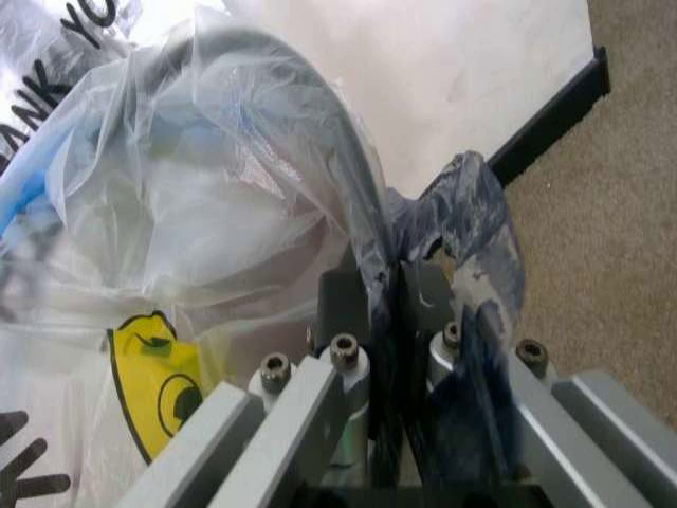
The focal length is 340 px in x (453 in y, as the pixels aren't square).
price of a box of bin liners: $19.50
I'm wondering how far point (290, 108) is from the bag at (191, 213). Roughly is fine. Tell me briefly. They're about 7 centimetres apart.
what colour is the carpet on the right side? the carpet is a brownish tan.
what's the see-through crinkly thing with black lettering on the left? a plastic bag
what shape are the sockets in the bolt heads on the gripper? the sockets in the bolt heads look hexagonal.
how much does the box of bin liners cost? $19.50
